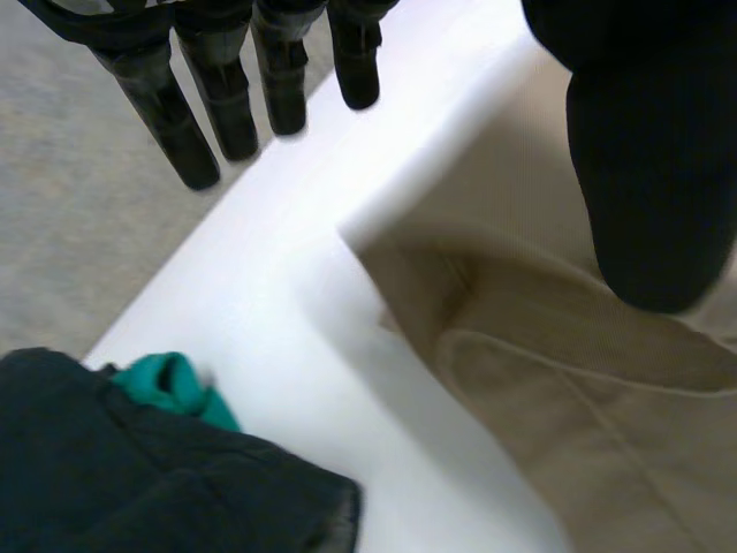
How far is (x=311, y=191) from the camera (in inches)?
16.67

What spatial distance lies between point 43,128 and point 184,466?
0.400 m

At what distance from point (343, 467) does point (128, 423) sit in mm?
150

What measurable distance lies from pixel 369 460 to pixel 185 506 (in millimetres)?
86

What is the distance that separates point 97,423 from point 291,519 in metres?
0.160

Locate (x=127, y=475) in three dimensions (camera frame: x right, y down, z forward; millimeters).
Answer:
(-137, 110, 254)

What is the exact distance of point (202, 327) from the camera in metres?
0.402

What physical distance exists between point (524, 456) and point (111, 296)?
530 millimetres

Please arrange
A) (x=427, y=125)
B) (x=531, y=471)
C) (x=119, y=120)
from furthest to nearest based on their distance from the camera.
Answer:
(x=119, y=120) → (x=427, y=125) → (x=531, y=471)

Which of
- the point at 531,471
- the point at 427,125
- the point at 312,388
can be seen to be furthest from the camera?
the point at 427,125

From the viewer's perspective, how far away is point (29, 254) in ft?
1.602

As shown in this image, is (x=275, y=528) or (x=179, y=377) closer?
(x=275, y=528)

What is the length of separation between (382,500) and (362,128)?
1.118 ft

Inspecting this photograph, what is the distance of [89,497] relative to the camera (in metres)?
0.245

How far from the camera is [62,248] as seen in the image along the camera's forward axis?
1.646ft

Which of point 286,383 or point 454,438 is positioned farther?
point 286,383

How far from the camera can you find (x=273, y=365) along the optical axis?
0.308 m

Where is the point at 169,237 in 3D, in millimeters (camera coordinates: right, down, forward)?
(-246, -52, 554)

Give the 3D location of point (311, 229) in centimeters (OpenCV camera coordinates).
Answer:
(-4.9, -4.3, 38.2)

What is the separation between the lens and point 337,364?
0.272 meters

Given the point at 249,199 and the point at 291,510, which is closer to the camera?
the point at 291,510

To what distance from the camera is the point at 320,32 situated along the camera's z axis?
1.787ft

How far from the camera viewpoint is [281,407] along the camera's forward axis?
0.280 m
